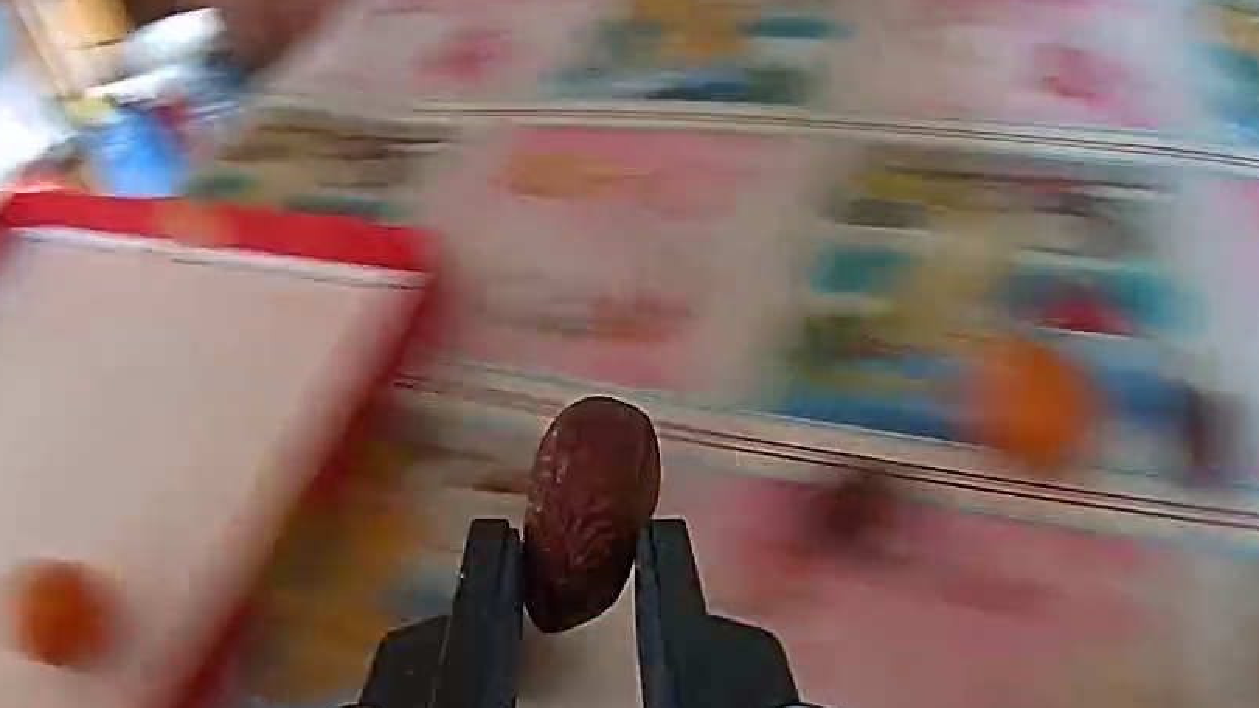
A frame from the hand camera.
Pushing the small dark brown fruit near [600, 471] to the red-edged tray near [117, 387] moves it, in depth from the camera, farther
In the photo, the small dark brown fruit near [600, 471] appears, relative to the red-edged tray near [117, 387], more to the right.
